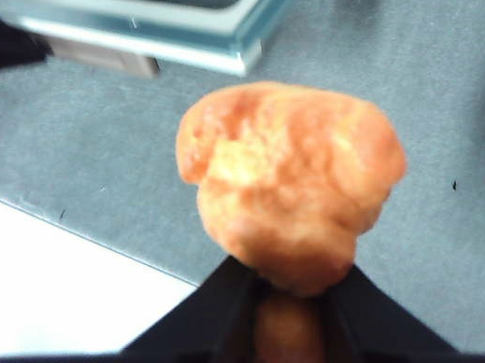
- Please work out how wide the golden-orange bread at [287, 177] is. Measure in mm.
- 51 millimeters
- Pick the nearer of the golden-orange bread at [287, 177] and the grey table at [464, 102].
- The golden-orange bread
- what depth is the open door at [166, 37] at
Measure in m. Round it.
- 0.22 meters
